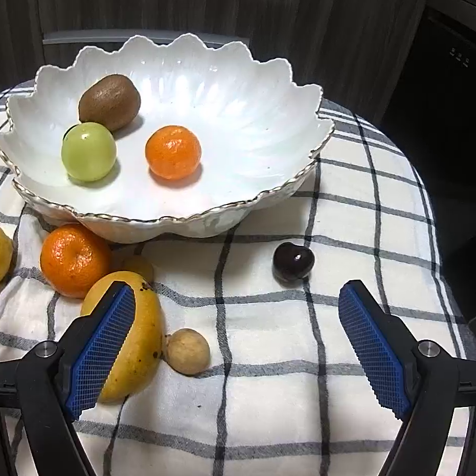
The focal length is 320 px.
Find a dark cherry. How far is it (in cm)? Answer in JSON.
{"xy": [293, 262], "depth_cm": 20.5}
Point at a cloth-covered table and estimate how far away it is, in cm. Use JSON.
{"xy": [282, 434], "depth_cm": 14.1}
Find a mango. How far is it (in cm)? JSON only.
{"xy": [142, 338], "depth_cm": 14.7}
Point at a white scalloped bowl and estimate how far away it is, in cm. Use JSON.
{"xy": [262, 102], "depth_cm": 32.4}
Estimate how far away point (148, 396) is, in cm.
14.3
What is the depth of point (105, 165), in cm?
24.0
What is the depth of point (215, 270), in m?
0.218
